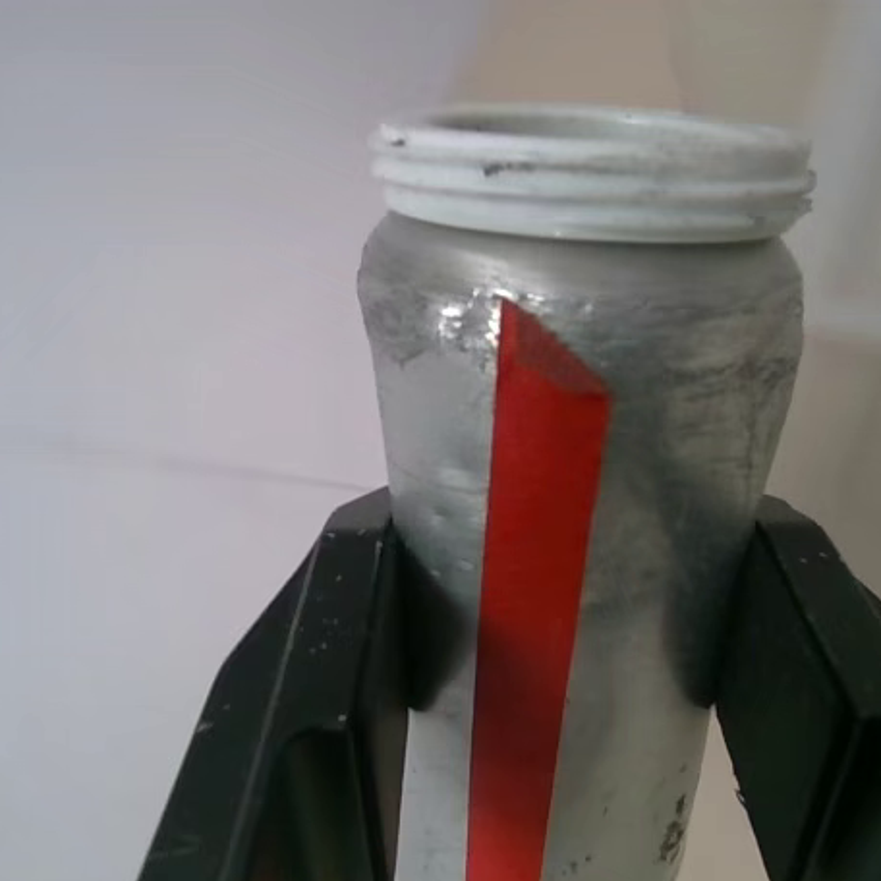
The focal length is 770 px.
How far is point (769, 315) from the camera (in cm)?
6.6
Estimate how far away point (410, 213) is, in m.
0.066
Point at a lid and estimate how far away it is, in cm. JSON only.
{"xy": [543, 172], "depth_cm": 5.9}
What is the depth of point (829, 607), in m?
0.068
